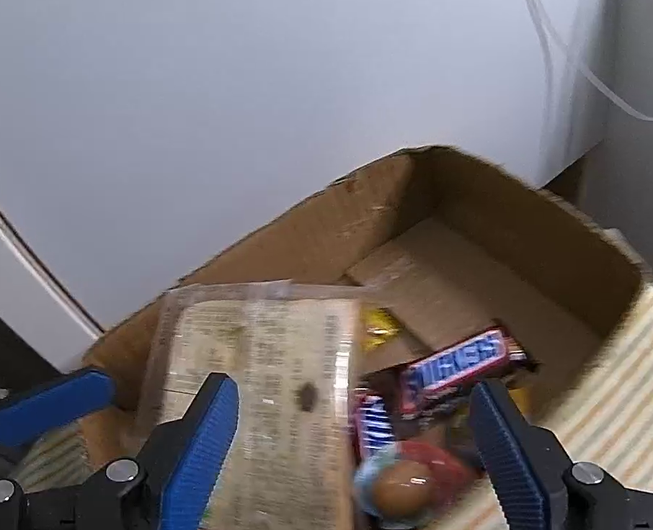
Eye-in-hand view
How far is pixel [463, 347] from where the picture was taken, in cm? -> 21 cm
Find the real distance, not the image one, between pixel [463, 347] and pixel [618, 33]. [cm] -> 48 cm
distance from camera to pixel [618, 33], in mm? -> 404 mm
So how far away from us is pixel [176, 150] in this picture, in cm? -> 24 cm
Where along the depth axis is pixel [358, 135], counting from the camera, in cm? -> 31 cm
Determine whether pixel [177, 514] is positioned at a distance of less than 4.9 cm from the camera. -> no
